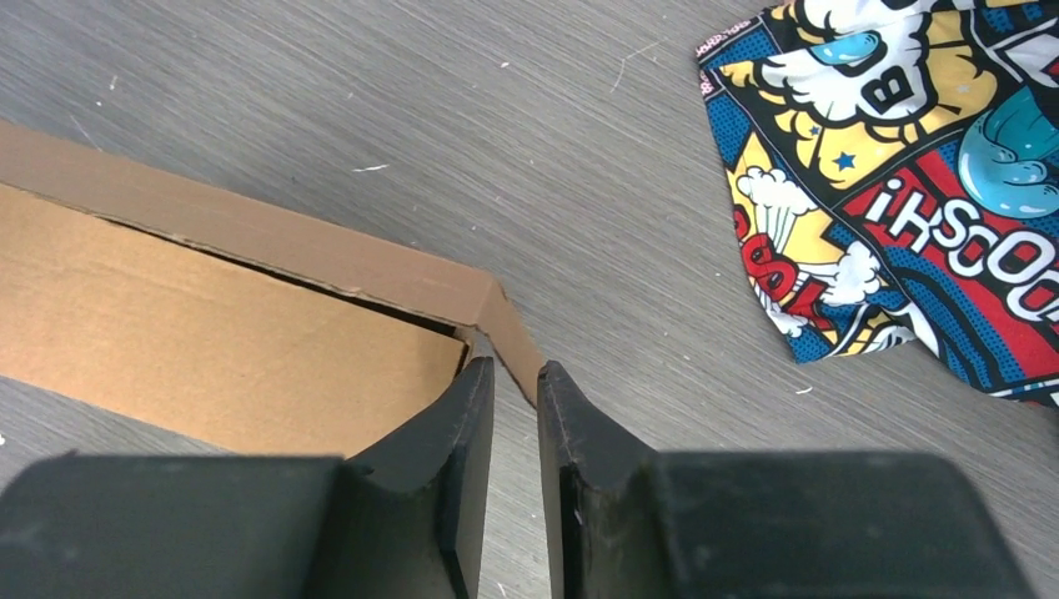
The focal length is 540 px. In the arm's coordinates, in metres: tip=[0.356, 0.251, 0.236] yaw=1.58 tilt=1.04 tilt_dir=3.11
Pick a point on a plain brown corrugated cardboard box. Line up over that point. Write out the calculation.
Plain brown corrugated cardboard box: at (215, 315)
Spot straight below the gripper: (494, 387)
Offset right in the picture ≈ -0.099 m
Offset up in the picture ≈ 0.021 m
Picture right, in the arm's axes = (cos(yaw), sin(yaw)) = (cos(1.58), sin(1.58)) = (-0.009, 1.000)
Picture up, in the arm's axes = (-sin(yaw), cos(yaw)) = (-1.000, -0.009)
Move = offset right × picture right + offset up × picture up = -0.099 × (-0.009, 1.000) + 0.021 × (-1.000, -0.009) = (-0.020, -0.099) m
Target = tip + move = (0.356, 0.251) + (-0.020, -0.099) = (0.336, 0.152) m
Distance to move = √((-0.020)² + (-0.099)²) = 0.101 m
Already lined up (within 0.02 m)? 0.101 ≥ 0.02, so no
